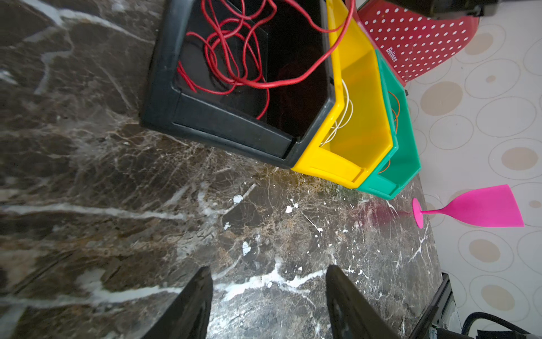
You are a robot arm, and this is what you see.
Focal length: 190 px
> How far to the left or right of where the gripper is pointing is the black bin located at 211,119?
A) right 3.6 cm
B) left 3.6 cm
B
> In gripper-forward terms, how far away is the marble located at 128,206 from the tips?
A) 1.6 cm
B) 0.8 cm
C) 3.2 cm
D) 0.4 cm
C
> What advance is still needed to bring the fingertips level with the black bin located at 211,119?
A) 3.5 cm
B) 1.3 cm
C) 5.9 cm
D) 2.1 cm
C
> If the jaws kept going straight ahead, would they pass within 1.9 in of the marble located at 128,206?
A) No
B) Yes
A
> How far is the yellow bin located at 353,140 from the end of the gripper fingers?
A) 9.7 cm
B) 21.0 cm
B
